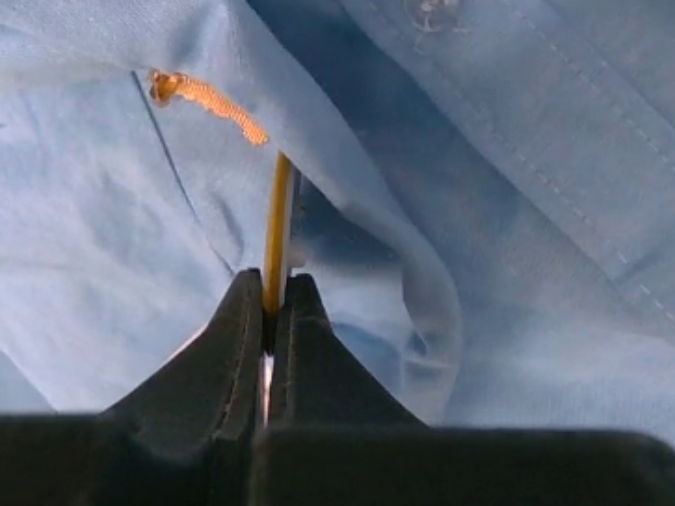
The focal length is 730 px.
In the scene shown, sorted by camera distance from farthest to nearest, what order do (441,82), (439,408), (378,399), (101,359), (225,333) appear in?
(101,359), (439,408), (441,82), (225,333), (378,399)

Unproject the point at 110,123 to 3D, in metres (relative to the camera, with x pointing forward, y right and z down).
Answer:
(0.175, -0.056, -0.032)

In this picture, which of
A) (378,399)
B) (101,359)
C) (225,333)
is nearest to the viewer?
(378,399)

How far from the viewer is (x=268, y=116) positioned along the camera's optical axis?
0.12 metres

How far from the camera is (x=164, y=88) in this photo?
0.15 meters

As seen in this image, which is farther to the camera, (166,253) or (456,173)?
(166,253)

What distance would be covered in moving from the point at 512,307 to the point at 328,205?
0.06 meters

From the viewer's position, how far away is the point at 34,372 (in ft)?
0.76

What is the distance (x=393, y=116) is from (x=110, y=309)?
10.4 cm

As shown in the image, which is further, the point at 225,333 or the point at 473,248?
the point at 473,248

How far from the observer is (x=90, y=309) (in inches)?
8.35

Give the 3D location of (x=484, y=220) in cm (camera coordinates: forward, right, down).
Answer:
(16.1, 3.2, -0.7)

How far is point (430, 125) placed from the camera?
15.7 centimetres

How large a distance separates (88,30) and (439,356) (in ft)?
0.33

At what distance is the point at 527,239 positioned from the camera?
15.9cm

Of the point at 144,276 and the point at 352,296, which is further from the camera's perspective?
the point at 144,276

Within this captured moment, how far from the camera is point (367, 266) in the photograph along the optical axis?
0.16 metres

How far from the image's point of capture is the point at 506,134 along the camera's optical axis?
0.484ft

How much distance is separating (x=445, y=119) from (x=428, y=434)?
127 mm

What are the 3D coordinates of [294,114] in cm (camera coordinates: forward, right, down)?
(12.0, -0.7, -2.3)

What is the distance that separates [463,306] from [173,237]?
0.07 meters

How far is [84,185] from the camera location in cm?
18.5

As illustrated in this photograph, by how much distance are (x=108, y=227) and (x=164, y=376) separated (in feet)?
0.35
